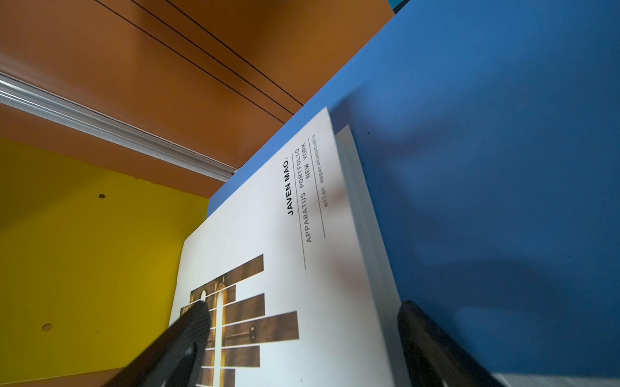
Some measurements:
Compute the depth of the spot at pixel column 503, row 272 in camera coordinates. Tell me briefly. Somewhere near 0.086m.
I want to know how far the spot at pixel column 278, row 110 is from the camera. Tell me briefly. It's roughly 0.448m from the lens.
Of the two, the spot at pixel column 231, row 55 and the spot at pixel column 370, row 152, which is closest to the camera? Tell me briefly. Should be the spot at pixel column 370, row 152.
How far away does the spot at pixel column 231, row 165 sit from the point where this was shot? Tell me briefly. I'd estimate 0.704m.
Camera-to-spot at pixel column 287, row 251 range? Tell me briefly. Close to 0.141m.
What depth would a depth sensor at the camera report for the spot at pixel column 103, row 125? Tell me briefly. About 0.515m.
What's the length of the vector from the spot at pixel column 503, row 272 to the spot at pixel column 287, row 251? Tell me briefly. It comes to 0.104m.
